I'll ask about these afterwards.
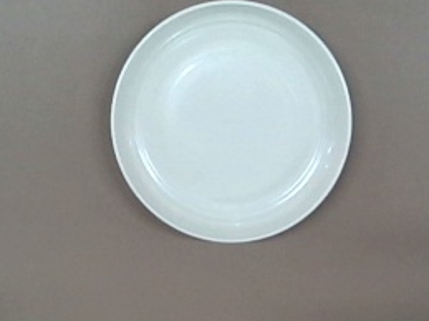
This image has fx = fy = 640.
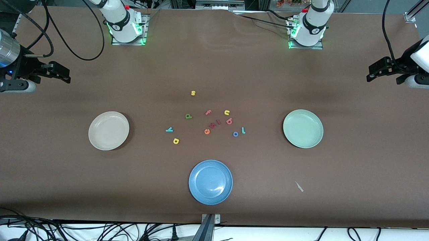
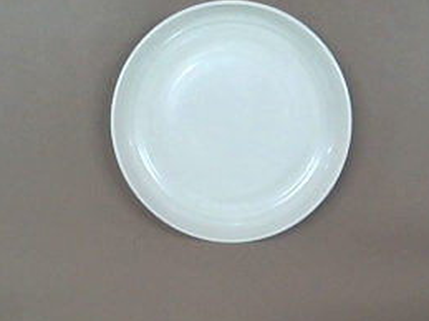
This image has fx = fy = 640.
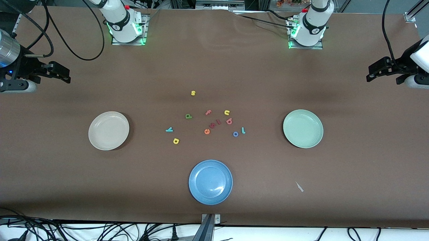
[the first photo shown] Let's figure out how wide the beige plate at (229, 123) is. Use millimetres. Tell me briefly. The real-world width of the beige plate at (229, 123) is close to 198 millimetres.
